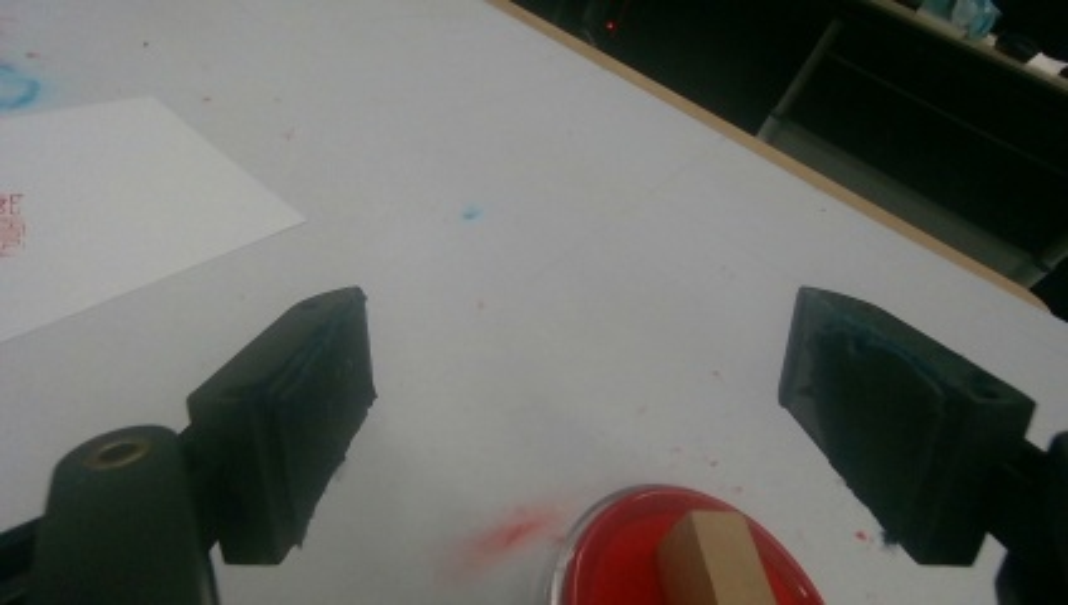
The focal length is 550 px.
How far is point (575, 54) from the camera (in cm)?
47.3
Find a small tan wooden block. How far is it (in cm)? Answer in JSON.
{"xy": [714, 573], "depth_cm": 12.3}
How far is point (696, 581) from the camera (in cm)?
12.7
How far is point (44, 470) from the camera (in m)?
0.130
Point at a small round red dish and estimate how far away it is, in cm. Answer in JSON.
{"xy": [605, 573], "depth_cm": 14.0}
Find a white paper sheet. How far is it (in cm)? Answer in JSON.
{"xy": [127, 202], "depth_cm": 19.9}
